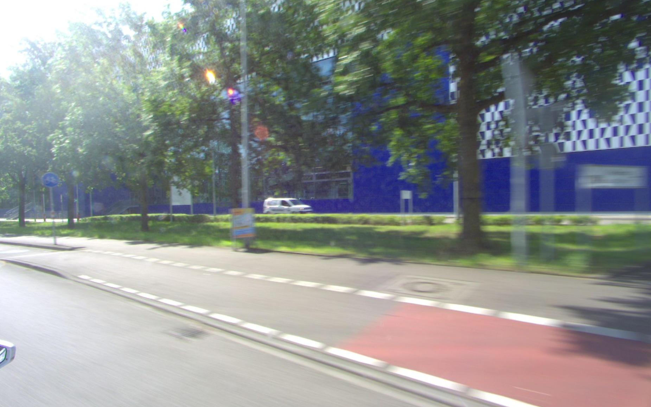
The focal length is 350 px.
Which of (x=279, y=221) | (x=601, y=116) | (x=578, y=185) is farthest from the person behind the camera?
(x=578, y=185)

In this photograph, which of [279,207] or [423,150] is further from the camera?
[279,207]

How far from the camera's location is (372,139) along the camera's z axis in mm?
15590

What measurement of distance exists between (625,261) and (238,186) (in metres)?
14.1

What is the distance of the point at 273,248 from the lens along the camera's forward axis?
10.6 metres

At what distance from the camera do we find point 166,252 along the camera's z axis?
429 inches

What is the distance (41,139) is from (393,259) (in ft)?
112

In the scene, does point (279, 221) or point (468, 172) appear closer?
point (468, 172)

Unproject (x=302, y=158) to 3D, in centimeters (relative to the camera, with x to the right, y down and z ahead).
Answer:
(-110, -205, 1633)

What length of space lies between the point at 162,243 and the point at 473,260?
10.9 m

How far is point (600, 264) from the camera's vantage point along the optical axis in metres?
6.81

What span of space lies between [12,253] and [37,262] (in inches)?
169

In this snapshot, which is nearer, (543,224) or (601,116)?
(601,116)

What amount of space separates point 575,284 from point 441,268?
221 centimetres

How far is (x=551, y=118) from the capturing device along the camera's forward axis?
7.28 meters

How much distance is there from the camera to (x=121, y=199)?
58.8 metres

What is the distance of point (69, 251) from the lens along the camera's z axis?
11713mm

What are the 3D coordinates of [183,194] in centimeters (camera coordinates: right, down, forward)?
(-1280, -83, 3103)

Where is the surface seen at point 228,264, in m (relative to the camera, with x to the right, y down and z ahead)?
(-2.41, 1.46, 8.52)

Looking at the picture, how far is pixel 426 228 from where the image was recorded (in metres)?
18.0

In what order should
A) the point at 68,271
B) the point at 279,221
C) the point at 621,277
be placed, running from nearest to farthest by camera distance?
the point at 621,277 → the point at 68,271 → the point at 279,221

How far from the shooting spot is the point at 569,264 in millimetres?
6437

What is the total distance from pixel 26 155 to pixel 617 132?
43408 mm
